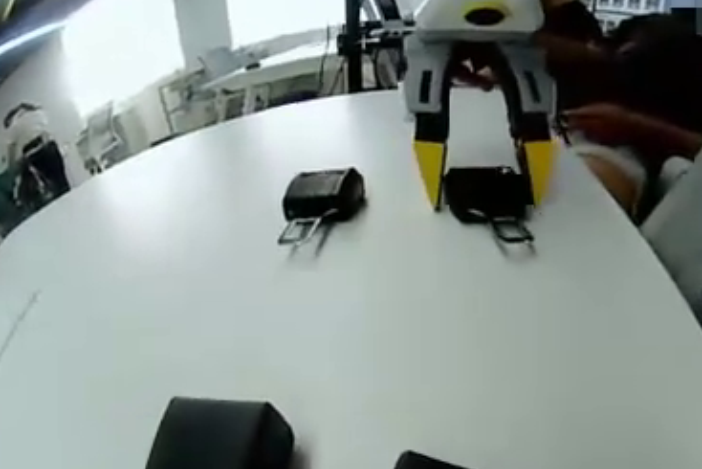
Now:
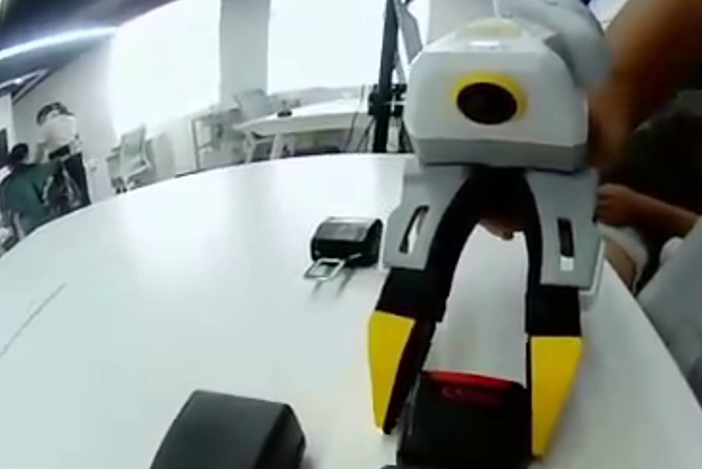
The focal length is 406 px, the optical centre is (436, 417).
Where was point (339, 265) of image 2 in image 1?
[315, 223]
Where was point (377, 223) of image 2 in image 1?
[351, 168]
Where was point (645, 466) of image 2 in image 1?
[658, 424]
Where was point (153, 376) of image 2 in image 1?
[137, 376]
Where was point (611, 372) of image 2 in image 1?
[617, 317]
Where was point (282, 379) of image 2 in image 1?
[265, 362]
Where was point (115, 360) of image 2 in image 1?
[98, 364]
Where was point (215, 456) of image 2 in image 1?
out of view
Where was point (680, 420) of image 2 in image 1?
[693, 367]
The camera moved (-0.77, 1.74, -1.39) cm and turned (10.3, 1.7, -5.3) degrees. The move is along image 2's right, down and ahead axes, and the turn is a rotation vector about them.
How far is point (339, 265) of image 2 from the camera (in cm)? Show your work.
Match in image 1: (315, 223)
Lens distortion: too large to triangulate
Depth by eye ≈ 26.7 cm
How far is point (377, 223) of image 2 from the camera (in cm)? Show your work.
Match in image 1: (351, 168)
Lens distortion: too large to triangulate
Depth by eye ≈ 27.9 cm
